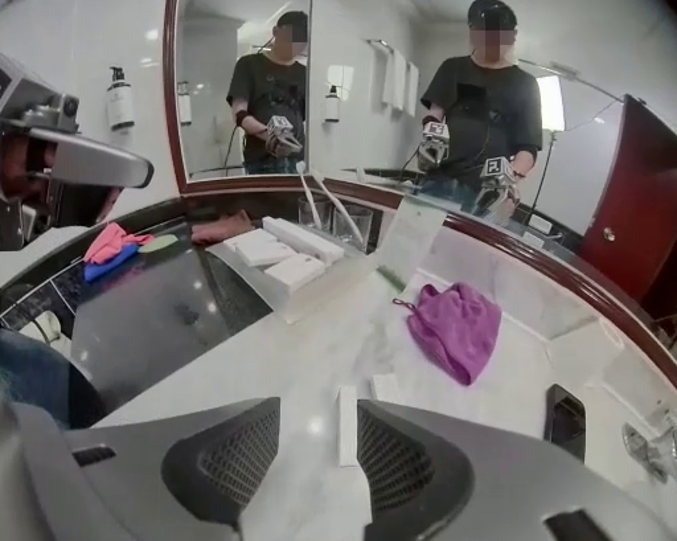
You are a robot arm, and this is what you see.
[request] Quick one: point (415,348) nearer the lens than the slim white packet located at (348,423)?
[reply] nope
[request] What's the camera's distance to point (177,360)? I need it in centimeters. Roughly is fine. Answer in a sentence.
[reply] From the viewpoint of this photo, point (177,360) is 18 cm away.
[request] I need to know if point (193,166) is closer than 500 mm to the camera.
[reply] nope
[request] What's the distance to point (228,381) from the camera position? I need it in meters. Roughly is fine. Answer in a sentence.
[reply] Point (228,381) appears at a camera distance of 0.17 m.
